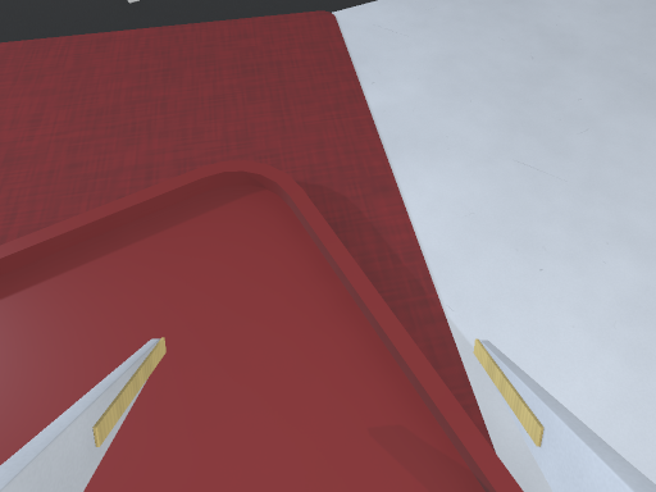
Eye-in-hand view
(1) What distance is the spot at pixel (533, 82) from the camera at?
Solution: 28 cm
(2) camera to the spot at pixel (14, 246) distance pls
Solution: 19 cm
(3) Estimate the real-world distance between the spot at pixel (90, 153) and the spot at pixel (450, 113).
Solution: 22 cm
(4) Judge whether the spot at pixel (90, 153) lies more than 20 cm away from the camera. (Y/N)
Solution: Y
